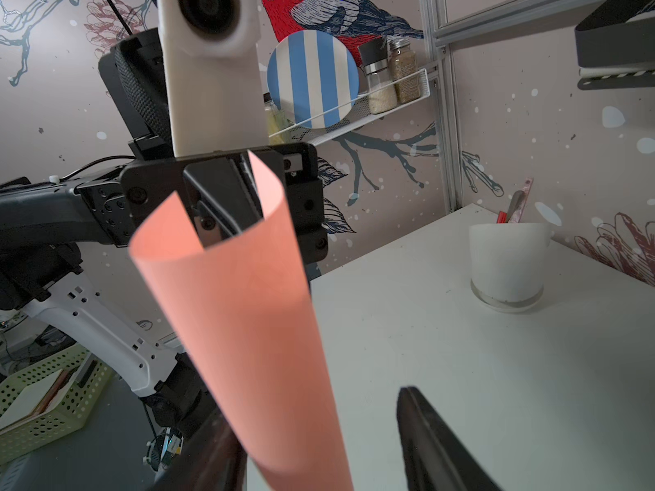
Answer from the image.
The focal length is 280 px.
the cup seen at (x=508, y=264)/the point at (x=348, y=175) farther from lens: the point at (x=348, y=175)
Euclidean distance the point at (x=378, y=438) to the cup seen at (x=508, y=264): 0.319 m
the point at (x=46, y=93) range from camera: 0.512 m
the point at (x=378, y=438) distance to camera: 0.408 m
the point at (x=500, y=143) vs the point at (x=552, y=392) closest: the point at (x=552, y=392)
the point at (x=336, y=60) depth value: 0.605 m
